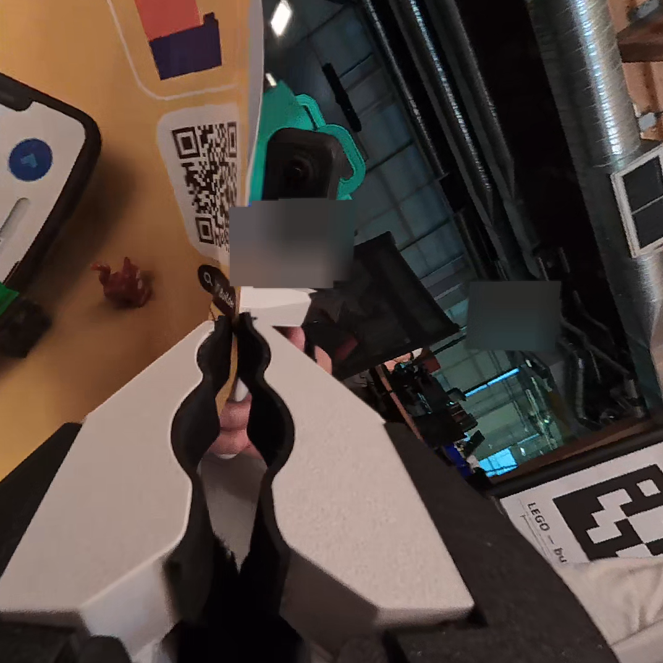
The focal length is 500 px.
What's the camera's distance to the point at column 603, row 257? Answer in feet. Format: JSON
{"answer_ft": 15}
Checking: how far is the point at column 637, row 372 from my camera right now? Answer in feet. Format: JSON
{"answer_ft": 17}
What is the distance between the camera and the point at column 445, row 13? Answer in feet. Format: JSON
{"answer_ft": 18}
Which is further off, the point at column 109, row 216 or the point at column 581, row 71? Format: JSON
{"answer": "point at column 581, row 71"}
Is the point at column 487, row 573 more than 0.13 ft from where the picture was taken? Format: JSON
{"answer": true}
